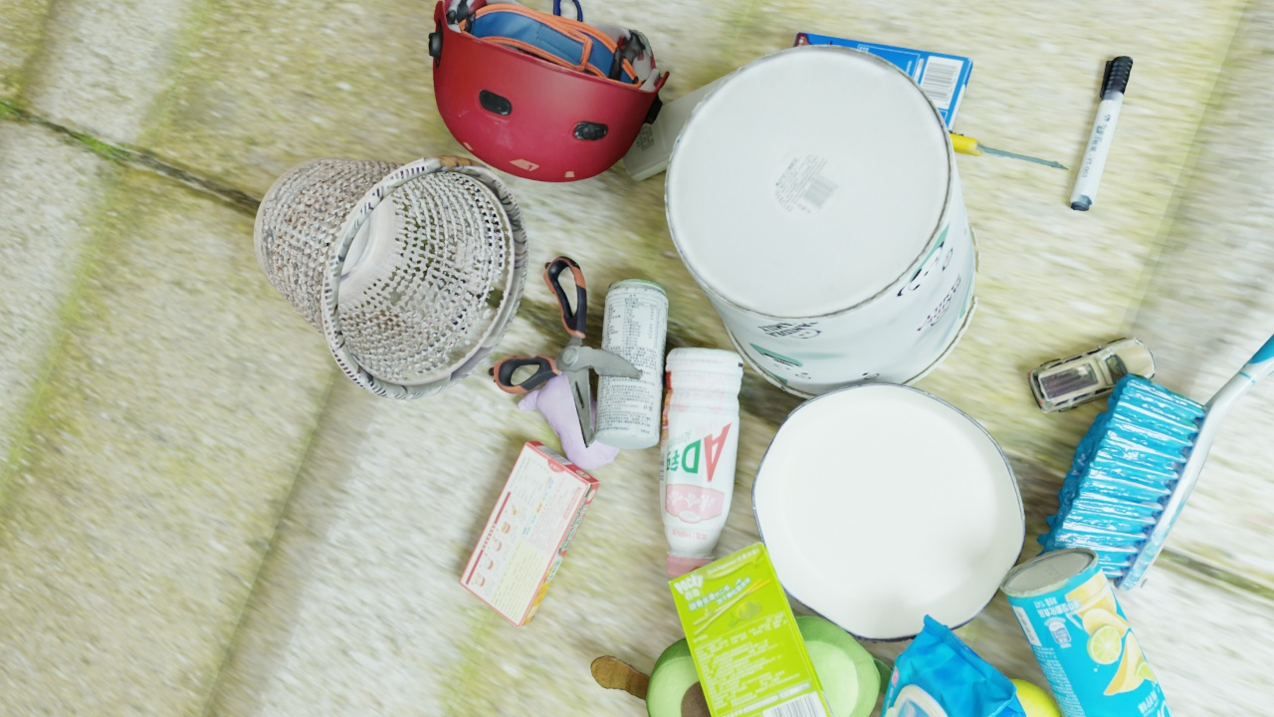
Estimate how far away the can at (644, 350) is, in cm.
82.1
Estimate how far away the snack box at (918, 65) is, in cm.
80.9
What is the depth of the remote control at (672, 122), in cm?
85.5
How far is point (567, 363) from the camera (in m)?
0.830
